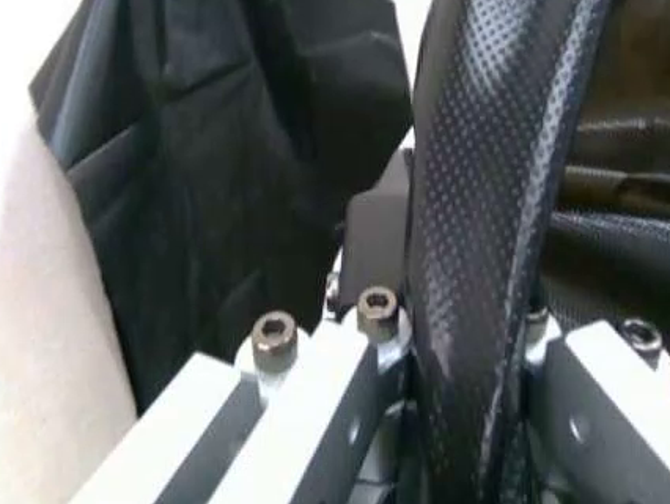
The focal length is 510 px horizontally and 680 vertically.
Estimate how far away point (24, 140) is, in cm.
31.1
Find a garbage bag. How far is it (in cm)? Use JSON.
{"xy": [224, 96], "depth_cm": 38.1}
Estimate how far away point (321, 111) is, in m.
0.412
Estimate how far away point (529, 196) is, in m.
0.082
